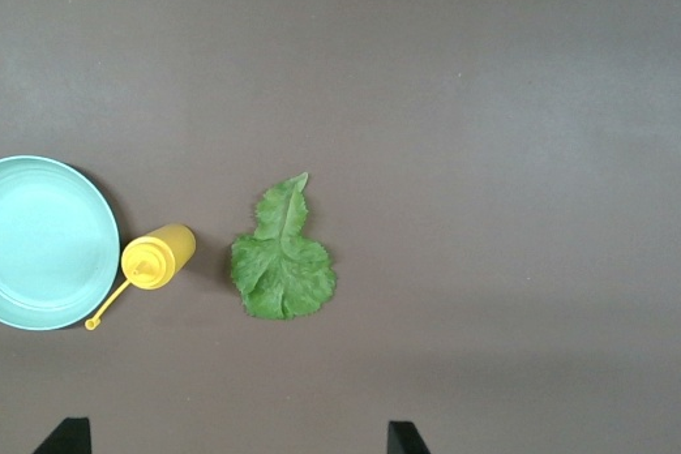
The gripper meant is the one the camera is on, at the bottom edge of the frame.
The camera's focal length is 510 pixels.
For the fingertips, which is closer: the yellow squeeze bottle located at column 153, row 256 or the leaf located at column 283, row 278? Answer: Closer one's the yellow squeeze bottle.
